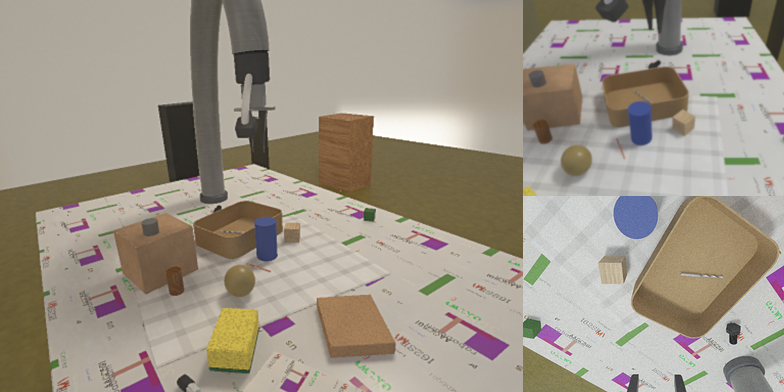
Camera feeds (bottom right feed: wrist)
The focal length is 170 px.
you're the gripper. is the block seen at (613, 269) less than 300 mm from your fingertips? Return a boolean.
true
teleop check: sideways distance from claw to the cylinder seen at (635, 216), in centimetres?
2.2 to the left
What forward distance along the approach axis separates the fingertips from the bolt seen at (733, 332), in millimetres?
195
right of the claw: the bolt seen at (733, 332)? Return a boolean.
true
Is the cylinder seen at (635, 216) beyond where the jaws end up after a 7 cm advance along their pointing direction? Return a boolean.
true
